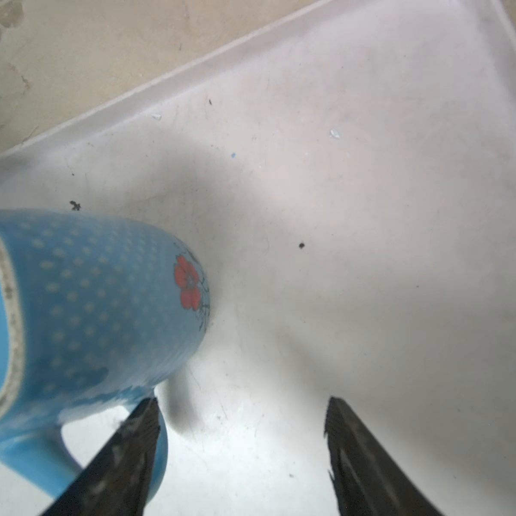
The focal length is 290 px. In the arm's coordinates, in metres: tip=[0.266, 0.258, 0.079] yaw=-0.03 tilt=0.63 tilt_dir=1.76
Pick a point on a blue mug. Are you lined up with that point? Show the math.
Blue mug: at (22, 319)
Where the gripper would land if lowered vertically: (257, 372)
Gap right in the image ≈ -0.043 m
Gap up in the image ≈ 0.032 m
Image right, in the arm's axes = (cos(yaw), sin(yaw)) = (cos(-0.03), sin(-0.03)) = (1.000, -0.030)
Image up, in the arm's axes = (-sin(yaw), cos(yaw)) = (0.030, 1.000)
Move = gap right × image right + gap up × image up = -0.043 × (1.000, -0.030) + 0.032 × (0.030, 1.000) = (-0.042, 0.033) m
Goal = tip + move = (0.266, 0.258) + (-0.042, 0.033) = (0.224, 0.291) m
Distance to move = √((-0.042)² + 0.033²) = 0.053 m
Lined up (within 0.02 m)? 0.053 ≥ 0.02, so no
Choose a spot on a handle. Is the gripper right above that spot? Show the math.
Handle: at (36, 456)
Where the gripper would land if lowered vertically: (257, 372)
Gap right in the image ≈ -0.058 m
Gap up in the image ≈ -0.006 m
Image right, in the arm's axes = (cos(yaw), sin(yaw)) = (cos(-0.03), sin(-0.03)) = (1.000, -0.030)
Image up, in the arm's axes = (-sin(yaw), cos(yaw)) = (0.030, 1.000)
Move = gap right × image right + gap up × image up = -0.058 × (1.000, -0.030) + (-0.006) × (0.030, 1.000) = (-0.058, -0.004) m
Goal = tip + move = (0.266, 0.258) + (-0.058, -0.004) = (0.208, 0.254) m
Distance to move = √((-0.058)² + (-0.004)²) = 0.058 m
Lined up (within 0.02 m)? 0.058 ≥ 0.02, so no
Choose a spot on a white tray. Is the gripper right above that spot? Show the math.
White tray: at (460, 256)
Where the gripper would land if lowered vertically: (257, 372)
Gap right in the image ≈ 0.103 m
Gap up in the image ≈ 0.055 m
Image right, in the arm's axes = (cos(yaw), sin(yaw)) = (cos(-0.03), sin(-0.03)) = (1.000, -0.030)
Image up, in the arm's axes = (-sin(yaw), cos(yaw)) = (0.030, 1.000)
Move = gap right × image right + gap up × image up = 0.103 × (1.000, -0.030) + 0.055 × (0.030, 1.000) = (0.105, 0.052) m
Goal = tip + move = (0.266, 0.258) + (0.105, 0.052) = (0.371, 0.310) m
Distance to move = √(0.105² + 0.052²) = 0.117 m
Lined up (within 0.02 m)? 0.117 ≥ 0.02, so no
